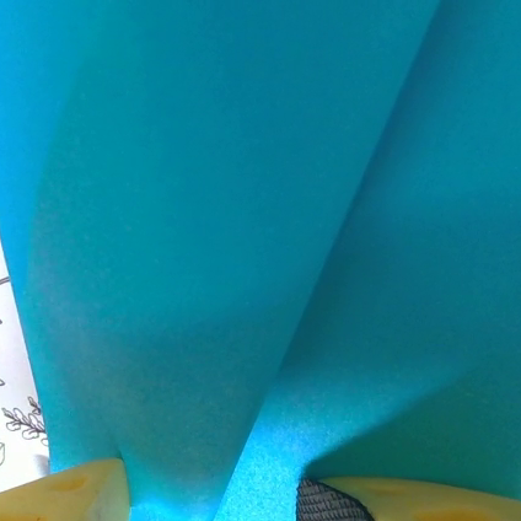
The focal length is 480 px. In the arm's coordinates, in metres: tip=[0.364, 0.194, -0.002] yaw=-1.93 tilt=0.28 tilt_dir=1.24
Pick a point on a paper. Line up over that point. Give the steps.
Paper: at (237, 246)
Where the gripper would land: (234, 477)
Error right in the image ≈ 0.001 m
Error up in the image ≈ 0.048 m
Image right, in the arm's axes = (cos(yaw), sin(yaw)) = (cos(-1.93), sin(-1.93)) = (-0.352, -0.936)
Image up, in the arm's axes = (-sin(yaw), cos(yaw)) = (0.936, -0.352)
Move = error right × image right + error up × image up = 0.001 × (-0.352, -0.936) + 0.048 × (0.936, -0.352) = (0.045, -0.018) m
New position = tip + move = (0.364, 0.194) + (0.045, -0.018) = (0.409, 0.176) m
Length of the move = √(0.045² + (-0.018)²) = 0.048 m
Lined up before moving (within 0.02 m)? 0.048 ≥ 0.02, so no
